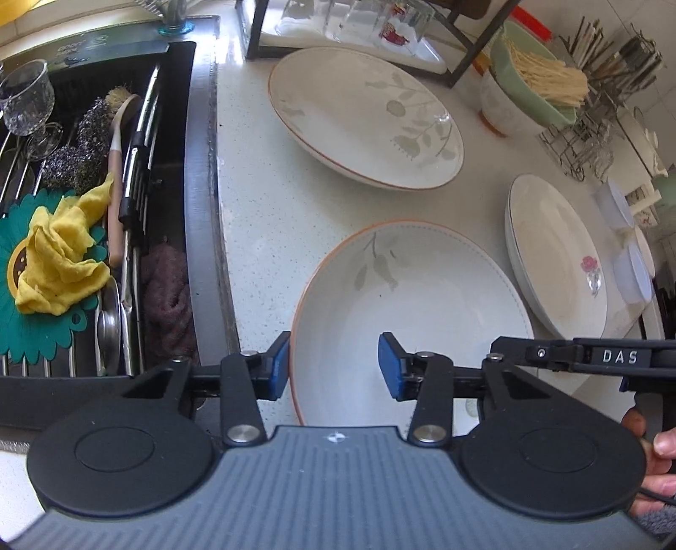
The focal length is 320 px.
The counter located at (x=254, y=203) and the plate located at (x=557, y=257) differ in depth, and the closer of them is the counter.
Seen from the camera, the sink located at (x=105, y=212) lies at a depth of 234 millimetres.
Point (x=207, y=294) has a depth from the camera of 176 millimetres.
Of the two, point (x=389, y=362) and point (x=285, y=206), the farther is point (x=285, y=206).
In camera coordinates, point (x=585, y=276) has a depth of 308 millimetres.
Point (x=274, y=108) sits 204 millimetres from the camera.
